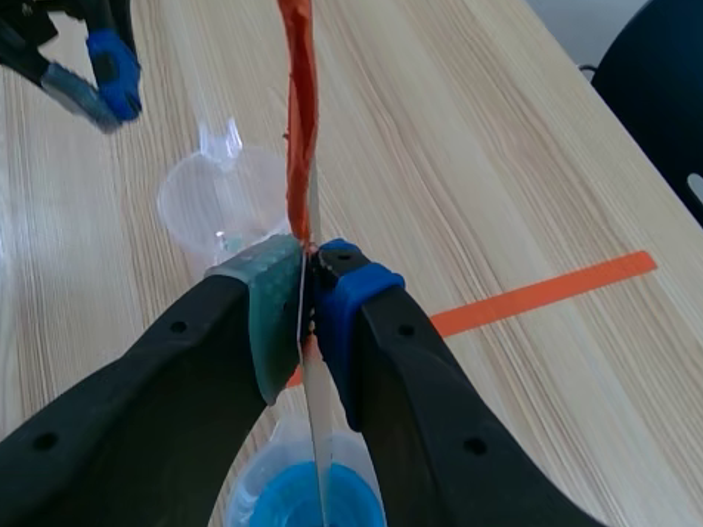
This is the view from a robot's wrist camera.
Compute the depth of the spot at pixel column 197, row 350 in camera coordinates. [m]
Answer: 0.084 m
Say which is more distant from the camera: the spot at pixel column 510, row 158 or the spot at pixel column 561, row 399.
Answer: The spot at pixel column 510, row 158
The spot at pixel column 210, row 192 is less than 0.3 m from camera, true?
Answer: No
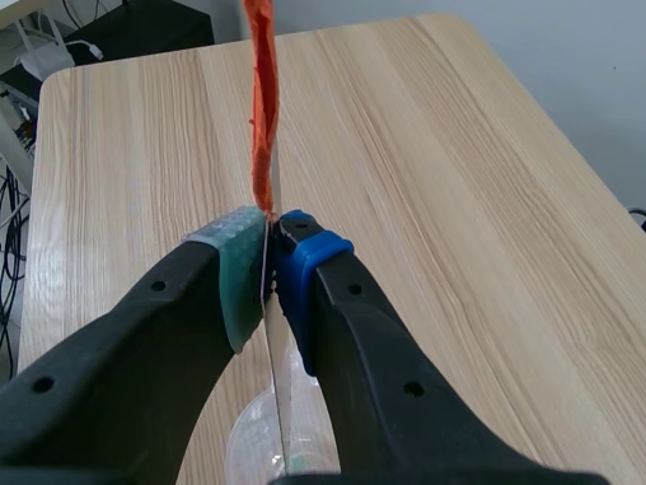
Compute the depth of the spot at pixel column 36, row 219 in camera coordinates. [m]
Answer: 0.506 m
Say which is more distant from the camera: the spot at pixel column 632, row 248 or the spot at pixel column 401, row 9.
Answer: The spot at pixel column 401, row 9
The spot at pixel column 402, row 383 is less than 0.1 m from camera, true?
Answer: Yes
